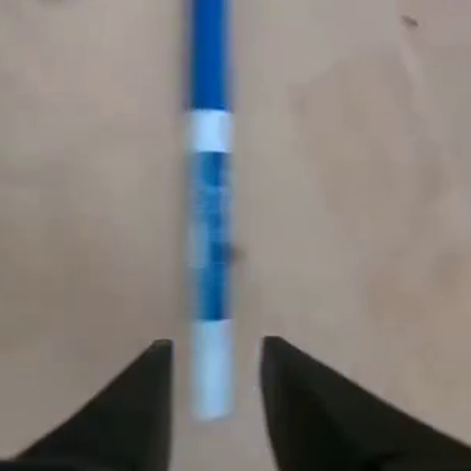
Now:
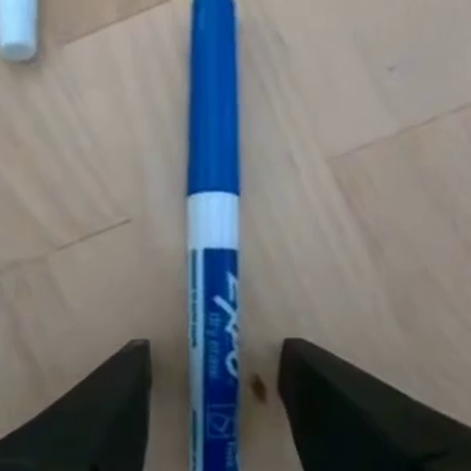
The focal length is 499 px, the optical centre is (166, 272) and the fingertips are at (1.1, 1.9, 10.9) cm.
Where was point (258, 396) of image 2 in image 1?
[244, 257]
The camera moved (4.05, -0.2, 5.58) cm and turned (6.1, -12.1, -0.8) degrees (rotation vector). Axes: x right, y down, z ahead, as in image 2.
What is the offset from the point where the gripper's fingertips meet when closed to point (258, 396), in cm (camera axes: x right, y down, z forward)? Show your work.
In image 1: (244, 257)
Lens distortion: small
With the camera's turn undone = (244, 257) rotated by (-6.1, 12.1, 0.8) degrees = (358, 313)
Parallax in x = 358 - 258 = 100 px
Pixels from centre = 358 - 166 = 192 px
Depth = (focal length · move right - pixels from centre · move ahead) / parallax = (499 · 4.05 - 192 · 5.58) / 100 = (2020.95 - 1071.36) / 100 = 949.59 / 100 = 9.5 cm
Right of the camera = (x - centre x) · depth / focal length = (258 - 166) · 9.5 / 499 = 1.8 cm
Down from the camera = (y - centre y) · depth / focal length = (396 - 272) · 9.5 / 499 = 2.4 cm
Offset = (right, down, depth) - fingertips = (1.8, 2.4, 9.5) - (1.1, 1.9, 10.9) = (0.7, 0.5, -1.4) cm
Between the fingers? yes
